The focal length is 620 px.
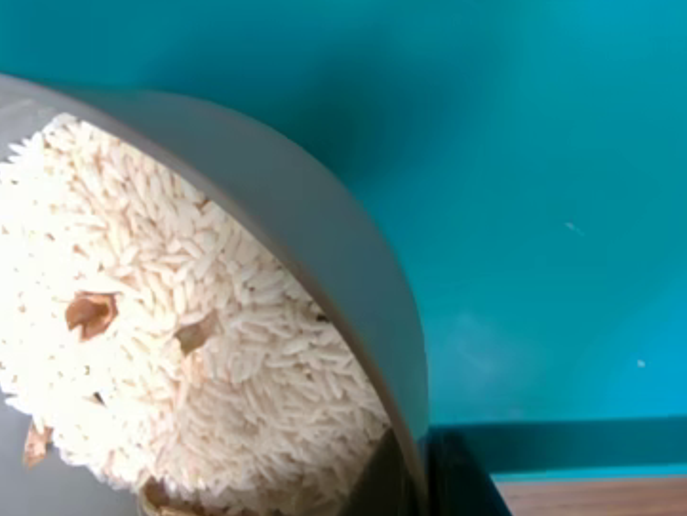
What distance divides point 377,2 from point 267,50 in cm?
3.7

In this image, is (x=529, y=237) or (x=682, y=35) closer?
(x=682, y=35)

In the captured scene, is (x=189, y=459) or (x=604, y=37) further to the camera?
(x=604, y=37)

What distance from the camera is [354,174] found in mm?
198

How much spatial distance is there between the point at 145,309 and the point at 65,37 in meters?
0.116

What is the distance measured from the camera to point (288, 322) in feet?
0.399

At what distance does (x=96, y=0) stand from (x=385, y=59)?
0.090m

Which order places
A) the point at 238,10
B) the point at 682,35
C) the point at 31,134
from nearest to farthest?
the point at 31,134 < the point at 682,35 < the point at 238,10

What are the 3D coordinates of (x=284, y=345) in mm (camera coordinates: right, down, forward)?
(-11, 17, 123)

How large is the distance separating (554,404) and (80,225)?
0.532 feet

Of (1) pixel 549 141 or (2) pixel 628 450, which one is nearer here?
(1) pixel 549 141

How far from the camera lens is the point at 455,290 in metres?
0.205

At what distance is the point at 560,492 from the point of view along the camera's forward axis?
0.227 metres

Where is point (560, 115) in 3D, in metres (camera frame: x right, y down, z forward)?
(0.065, -0.043, 0.178)

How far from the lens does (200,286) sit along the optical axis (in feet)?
0.412

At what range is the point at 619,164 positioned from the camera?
0.589ft

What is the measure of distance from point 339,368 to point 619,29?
12.7 cm

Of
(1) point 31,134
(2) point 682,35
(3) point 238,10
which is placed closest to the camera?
(1) point 31,134

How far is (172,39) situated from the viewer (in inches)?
7.67

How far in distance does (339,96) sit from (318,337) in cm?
9.6

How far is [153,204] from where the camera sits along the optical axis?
4.83 inches

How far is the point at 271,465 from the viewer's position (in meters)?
0.130

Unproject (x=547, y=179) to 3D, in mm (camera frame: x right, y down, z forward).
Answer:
(64, -24, 186)
